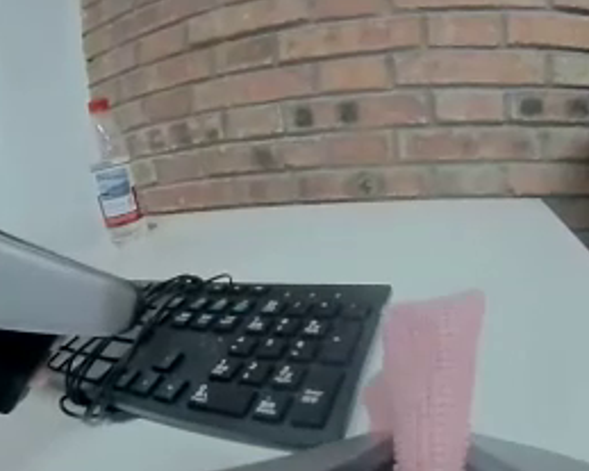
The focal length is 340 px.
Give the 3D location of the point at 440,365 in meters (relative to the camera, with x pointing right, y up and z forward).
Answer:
(0.035, -0.034, 0.078)

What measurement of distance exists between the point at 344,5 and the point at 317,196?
0.319 m

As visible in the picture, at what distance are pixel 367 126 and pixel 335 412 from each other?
490 millimetres

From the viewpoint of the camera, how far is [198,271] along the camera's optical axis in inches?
16.25

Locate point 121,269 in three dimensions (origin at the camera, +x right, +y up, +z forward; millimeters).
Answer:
(-235, -42, 482)

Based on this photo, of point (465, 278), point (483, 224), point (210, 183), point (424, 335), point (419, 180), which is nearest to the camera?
point (424, 335)

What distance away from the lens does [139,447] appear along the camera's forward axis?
17.8 cm

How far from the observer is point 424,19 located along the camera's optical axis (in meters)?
0.458

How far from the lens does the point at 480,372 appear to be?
0.161 metres

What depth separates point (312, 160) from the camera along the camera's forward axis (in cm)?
60.3

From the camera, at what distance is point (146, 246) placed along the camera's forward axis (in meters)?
0.563

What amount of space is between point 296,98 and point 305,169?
0.120 m

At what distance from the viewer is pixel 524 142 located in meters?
0.444

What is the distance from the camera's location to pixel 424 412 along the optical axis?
74 millimetres

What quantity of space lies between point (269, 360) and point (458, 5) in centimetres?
54.0

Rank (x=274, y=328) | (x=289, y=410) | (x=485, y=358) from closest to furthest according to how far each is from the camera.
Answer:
(x=289, y=410) → (x=485, y=358) → (x=274, y=328)

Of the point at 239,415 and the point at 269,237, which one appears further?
the point at 269,237

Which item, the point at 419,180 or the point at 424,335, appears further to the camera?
the point at 419,180

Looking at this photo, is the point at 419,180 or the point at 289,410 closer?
the point at 289,410

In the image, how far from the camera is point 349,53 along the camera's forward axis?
1.714 ft

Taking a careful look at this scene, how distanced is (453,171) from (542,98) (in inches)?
7.25

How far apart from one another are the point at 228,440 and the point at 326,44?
0.556 metres

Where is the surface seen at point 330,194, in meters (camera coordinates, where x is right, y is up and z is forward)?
(0.061, 0.072, 0.610)
